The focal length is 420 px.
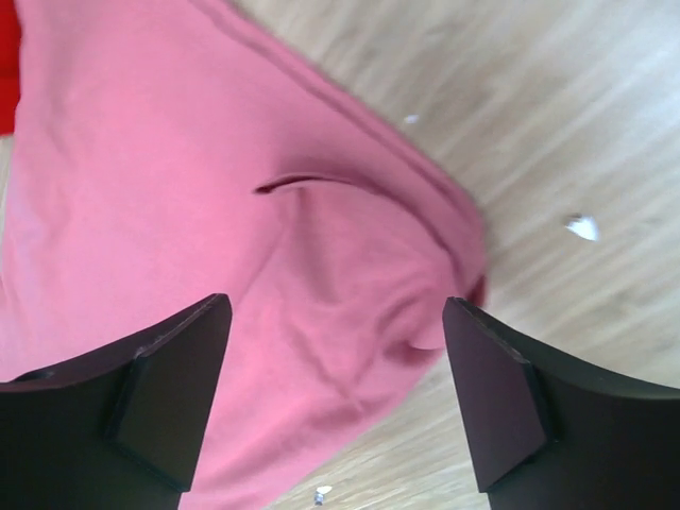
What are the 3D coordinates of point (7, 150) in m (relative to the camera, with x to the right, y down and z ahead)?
(-0.276, -0.086, 0.341)

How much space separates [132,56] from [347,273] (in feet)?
0.61

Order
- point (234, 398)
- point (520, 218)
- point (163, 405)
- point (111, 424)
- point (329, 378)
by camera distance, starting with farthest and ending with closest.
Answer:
1. point (234, 398)
2. point (329, 378)
3. point (520, 218)
4. point (163, 405)
5. point (111, 424)

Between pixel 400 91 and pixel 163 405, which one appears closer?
pixel 163 405

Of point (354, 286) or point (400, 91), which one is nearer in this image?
point (400, 91)

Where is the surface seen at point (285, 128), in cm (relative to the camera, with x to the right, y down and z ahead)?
(-3.0, -6.8, 22.4)

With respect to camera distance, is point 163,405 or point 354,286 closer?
point 163,405

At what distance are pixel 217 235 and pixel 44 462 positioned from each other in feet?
0.73

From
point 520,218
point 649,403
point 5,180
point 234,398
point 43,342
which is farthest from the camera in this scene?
point 43,342

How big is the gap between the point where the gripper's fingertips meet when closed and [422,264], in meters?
0.08

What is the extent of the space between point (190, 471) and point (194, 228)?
7.60 inches

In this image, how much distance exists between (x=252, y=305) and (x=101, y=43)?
19.1cm

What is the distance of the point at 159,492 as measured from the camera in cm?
9.4

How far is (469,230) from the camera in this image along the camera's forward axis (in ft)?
0.66

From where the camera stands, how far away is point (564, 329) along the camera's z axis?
0.20 metres

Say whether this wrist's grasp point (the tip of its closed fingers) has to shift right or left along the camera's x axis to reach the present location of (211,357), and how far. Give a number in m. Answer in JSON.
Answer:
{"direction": "left", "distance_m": 0.038}

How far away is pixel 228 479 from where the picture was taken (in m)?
0.38

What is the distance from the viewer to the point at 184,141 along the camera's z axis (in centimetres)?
25.7

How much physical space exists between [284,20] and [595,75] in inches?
5.57

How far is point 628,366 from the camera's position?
0.637 feet

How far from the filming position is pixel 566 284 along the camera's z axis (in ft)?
0.63

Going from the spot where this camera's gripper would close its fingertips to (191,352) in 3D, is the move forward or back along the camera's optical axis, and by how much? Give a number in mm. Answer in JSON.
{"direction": "back", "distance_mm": 38}

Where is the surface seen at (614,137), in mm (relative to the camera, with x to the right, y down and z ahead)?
(109, -47, 164)

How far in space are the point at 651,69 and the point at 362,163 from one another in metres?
0.12

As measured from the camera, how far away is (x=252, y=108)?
22.9cm

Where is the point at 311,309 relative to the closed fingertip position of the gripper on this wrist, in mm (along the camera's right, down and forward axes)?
(-16, 17, 113)

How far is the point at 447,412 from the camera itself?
24.9cm
